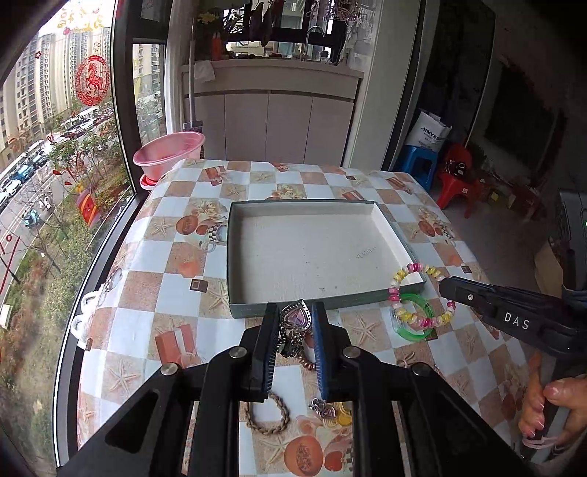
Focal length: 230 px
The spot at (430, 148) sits 1408 millimetres from the camera.
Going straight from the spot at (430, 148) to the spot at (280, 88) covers 1198 millimetres.
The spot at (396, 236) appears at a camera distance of 387 millimetres.
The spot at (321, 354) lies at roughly 80 millimetres from the camera.
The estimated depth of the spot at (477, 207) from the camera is 1881 millimetres.
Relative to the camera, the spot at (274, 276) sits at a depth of 329 millimetres.
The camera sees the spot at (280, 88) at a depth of 1176 millimetres.
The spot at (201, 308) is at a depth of 276 millimetres.
